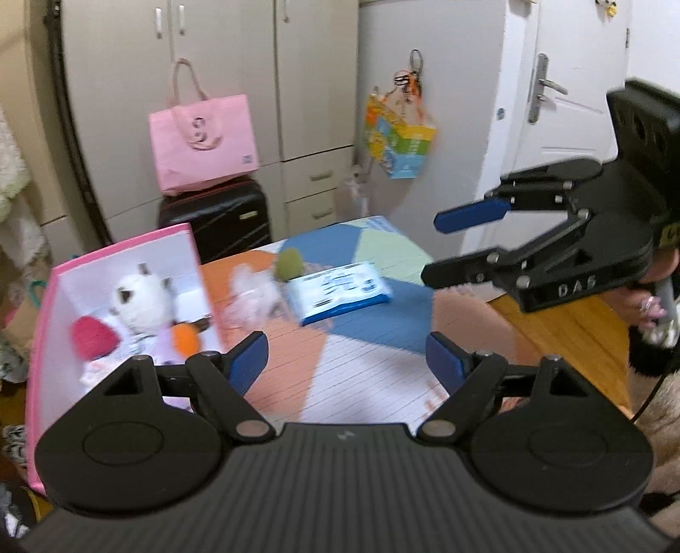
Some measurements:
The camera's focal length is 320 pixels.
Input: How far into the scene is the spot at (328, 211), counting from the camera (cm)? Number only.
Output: 143.8
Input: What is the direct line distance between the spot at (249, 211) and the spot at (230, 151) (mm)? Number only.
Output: 194
